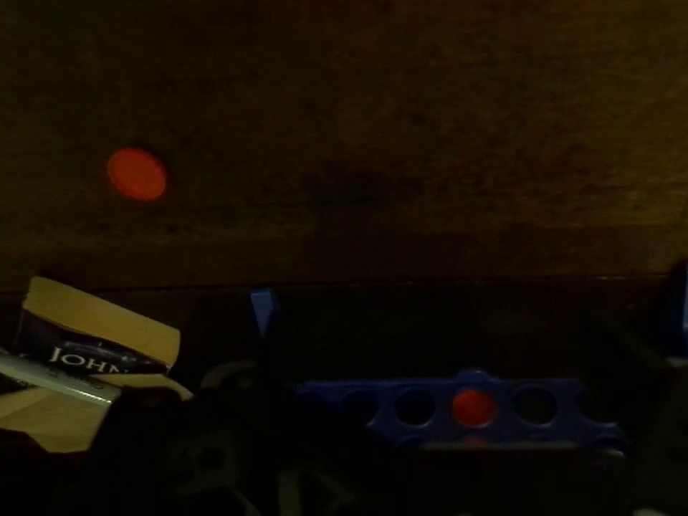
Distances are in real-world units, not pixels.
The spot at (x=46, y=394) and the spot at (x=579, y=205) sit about 39 centimetres from each other.
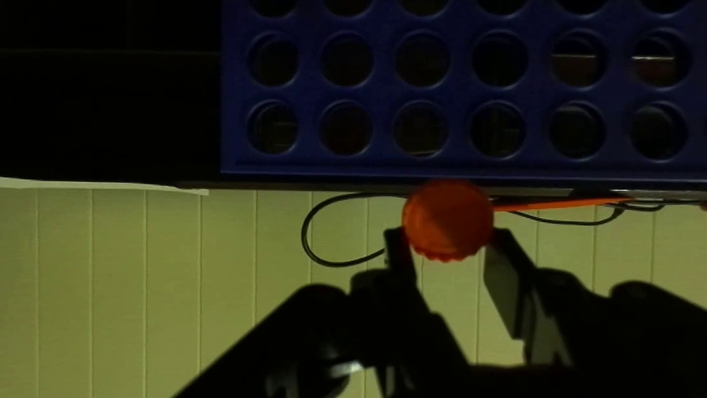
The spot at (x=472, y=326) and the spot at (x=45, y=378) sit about 66 centimetres from each other.
